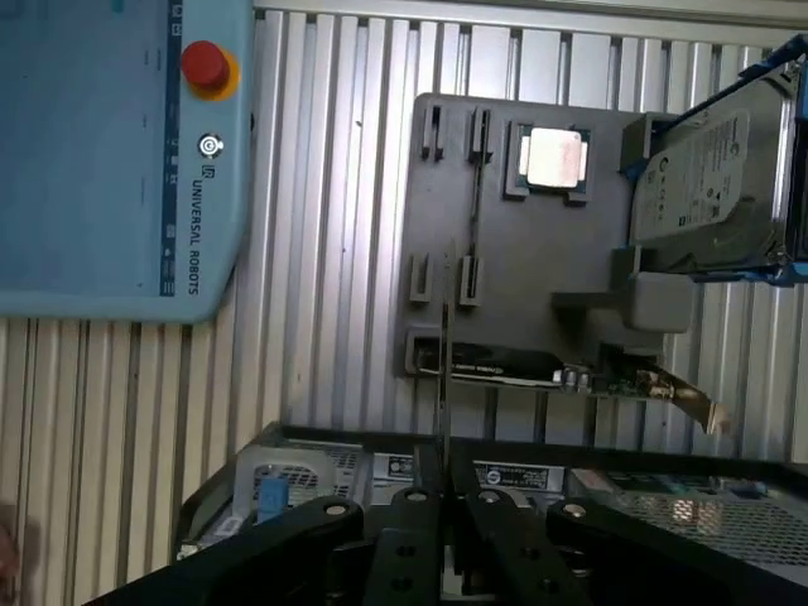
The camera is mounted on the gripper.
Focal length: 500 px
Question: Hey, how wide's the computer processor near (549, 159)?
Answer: ~51 millimetres

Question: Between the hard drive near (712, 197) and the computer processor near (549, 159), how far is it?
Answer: ~118 millimetres

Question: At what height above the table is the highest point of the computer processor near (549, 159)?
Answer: ~24 millimetres

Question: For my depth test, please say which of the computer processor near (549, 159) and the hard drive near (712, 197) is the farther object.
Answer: The computer processor

